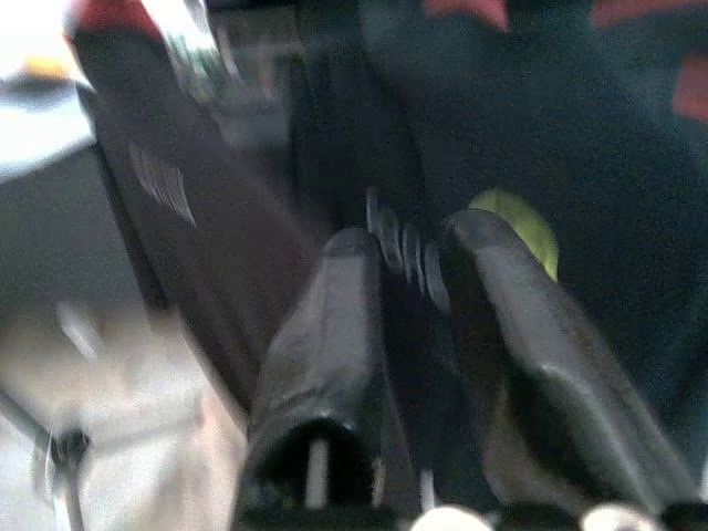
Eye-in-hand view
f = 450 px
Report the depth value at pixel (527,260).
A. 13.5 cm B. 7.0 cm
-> B
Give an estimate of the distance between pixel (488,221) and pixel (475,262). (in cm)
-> 1.3 cm
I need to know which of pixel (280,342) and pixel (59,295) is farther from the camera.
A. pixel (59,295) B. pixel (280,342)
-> A
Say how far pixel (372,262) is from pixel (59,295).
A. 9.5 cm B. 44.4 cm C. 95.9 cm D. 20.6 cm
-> C
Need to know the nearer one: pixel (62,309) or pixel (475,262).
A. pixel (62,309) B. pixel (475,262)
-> B
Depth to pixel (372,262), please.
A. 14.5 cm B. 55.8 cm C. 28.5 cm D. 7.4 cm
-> D
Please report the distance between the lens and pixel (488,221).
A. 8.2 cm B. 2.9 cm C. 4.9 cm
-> A
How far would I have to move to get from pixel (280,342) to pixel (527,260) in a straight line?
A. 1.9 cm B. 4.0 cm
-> B
